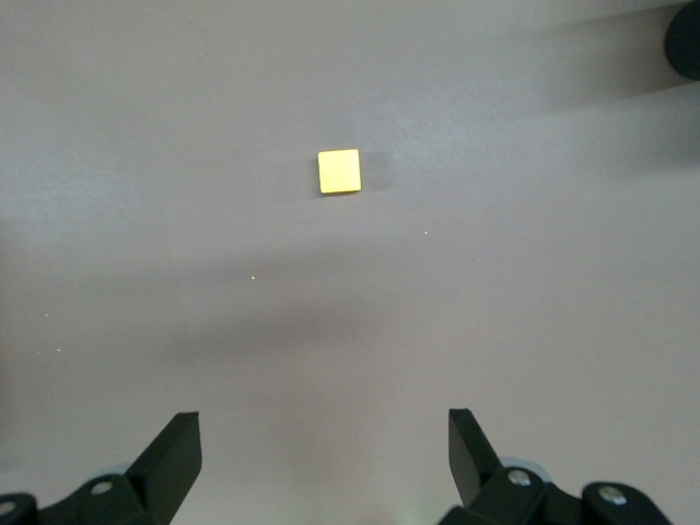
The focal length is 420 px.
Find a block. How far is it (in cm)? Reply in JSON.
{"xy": [338, 172], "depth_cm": 52.0}
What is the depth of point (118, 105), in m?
0.56
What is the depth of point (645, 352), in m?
0.59
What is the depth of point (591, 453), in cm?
61.6
